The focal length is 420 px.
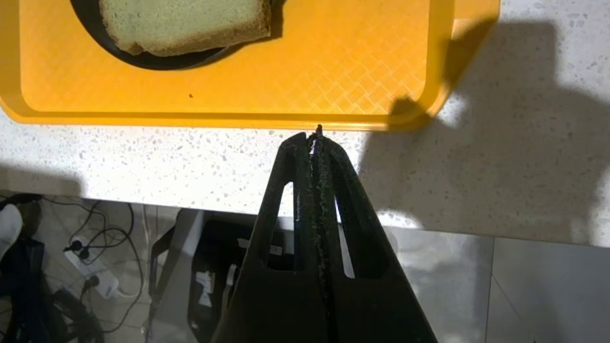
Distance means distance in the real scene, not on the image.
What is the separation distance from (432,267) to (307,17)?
2.858 feet

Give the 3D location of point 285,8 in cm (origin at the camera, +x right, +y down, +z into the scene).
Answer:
(-1.5, -11.7, 29.8)

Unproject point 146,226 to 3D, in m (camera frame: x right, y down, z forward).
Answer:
(-0.462, 0.159, 1.182)

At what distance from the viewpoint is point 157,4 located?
0.954ft

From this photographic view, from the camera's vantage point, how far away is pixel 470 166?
28.2cm

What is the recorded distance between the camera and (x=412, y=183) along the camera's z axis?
0.291 m

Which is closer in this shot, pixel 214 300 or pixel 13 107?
pixel 13 107

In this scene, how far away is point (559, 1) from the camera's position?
0.868 ft

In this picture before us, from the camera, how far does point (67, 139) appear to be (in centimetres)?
35.4

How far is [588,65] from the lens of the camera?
0.264 m

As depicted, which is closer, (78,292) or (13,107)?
(13,107)

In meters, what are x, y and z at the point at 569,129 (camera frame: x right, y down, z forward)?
(0.161, -0.026, 0.268)

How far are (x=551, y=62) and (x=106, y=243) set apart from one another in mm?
1239

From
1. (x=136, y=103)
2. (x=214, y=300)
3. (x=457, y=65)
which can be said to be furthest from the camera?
(x=214, y=300)

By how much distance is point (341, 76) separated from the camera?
29.5 cm

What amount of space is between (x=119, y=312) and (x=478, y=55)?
124.2 centimetres

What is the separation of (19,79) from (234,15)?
0.761ft

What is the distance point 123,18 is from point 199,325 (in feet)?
2.609

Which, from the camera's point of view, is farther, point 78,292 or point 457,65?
point 78,292

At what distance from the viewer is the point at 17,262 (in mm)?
1236

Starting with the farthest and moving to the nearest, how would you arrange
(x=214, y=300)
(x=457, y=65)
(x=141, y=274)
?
(x=141, y=274), (x=214, y=300), (x=457, y=65)

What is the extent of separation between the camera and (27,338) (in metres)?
1.252

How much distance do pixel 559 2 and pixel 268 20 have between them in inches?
7.03
